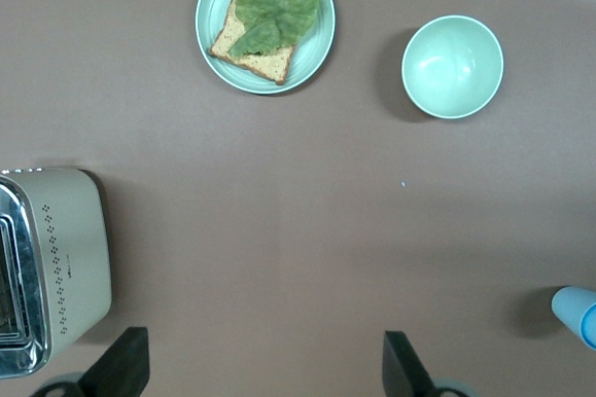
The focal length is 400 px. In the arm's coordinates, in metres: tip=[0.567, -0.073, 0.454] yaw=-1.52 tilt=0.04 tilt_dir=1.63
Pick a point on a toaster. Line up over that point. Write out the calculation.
Toaster: pixel (35, 289)
Going straight down, the gripper lands at: (298, 215)
Error right in the picture ≈ -0.308 m
Error up in the picture ≈ -0.062 m
Picture right, in the arm's axes = (cos(yaw), sin(yaw)) = (cos(-1.52), sin(-1.52)) = (0.051, -0.999)
Picture up, in the arm's axes = (-sin(yaw), cos(yaw)) = (0.999, 0.051)
Move = error right × picture right + error up × picture up = -0.308 × (0.051, -0.999) + (-0.062) × (0.999, 0.051) = (-0.078, 0.305) m
Target = tip + move = (0.567, -0.073) + (-0.078, 0.305) = (0.489, 0.232) m
Length of the move = √((-0.078)² + 0.305²) = 0.315 m
Lined up to begin with (within 0.02 m)? 0.315 ≥ 0.02, so no
